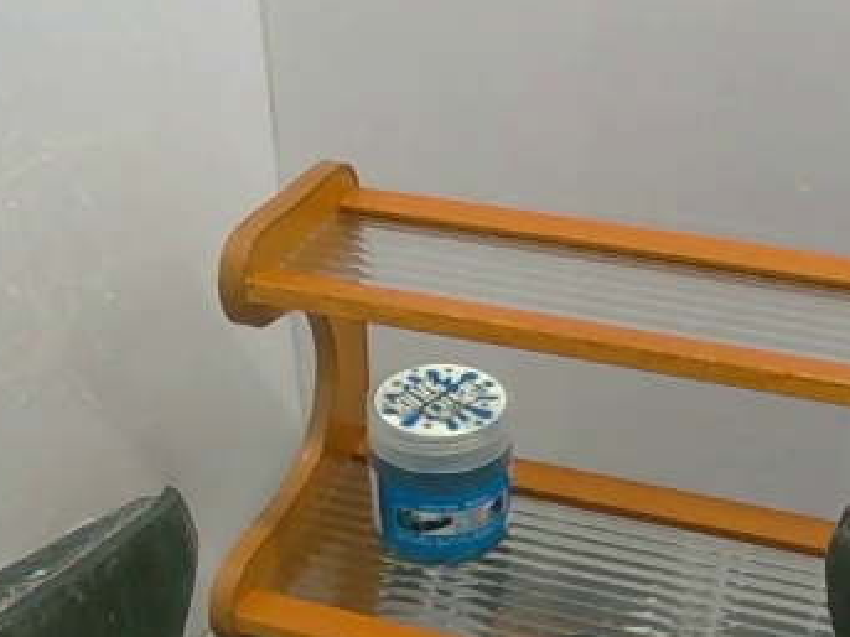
[request] To grasp the blue-labelled jar located at x=439, y=402, what opening width is needed?
(a) 125 millimeters (b) 59 millimeters (c) 28 millimeters (d) 264 millimeters
[reply] (b) 59 millimeters
[request] How long is the blue-labelled jar located at x=439, y=402 from one end to the other?
(a) 147 millimeters (b) 87 millimeters (c) 247 millimeters
[reply] (b) 87 millimeters
[request] For this image, determine the depth of the blue-labelled jar located at x=439, y=402.
(a) 465 millimeters (b) 139 millimeters (c) 851 millimeters (d) 254 millimeters
[reply] (a) 465 millimeters
